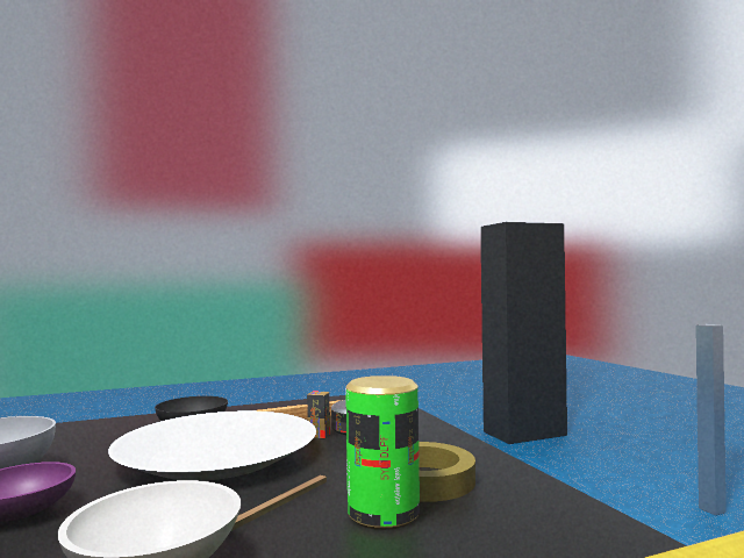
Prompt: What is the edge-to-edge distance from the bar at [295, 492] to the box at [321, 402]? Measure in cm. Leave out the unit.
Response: 14.6

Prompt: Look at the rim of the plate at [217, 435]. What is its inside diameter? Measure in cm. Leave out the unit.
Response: 23.2

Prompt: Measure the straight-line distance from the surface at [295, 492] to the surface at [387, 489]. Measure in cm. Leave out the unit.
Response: 11.9

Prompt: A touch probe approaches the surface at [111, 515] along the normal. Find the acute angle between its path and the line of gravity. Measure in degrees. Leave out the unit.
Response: 59

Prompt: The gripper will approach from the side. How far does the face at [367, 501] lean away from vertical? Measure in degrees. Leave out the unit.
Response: 0

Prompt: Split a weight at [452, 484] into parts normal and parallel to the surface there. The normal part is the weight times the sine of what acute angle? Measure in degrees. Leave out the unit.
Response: 0

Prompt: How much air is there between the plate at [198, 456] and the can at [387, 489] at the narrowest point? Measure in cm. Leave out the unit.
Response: 10.5

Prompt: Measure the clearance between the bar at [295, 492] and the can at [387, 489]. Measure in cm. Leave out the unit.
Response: 6.1

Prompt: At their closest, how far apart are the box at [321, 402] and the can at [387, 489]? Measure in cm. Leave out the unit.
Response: 20.8

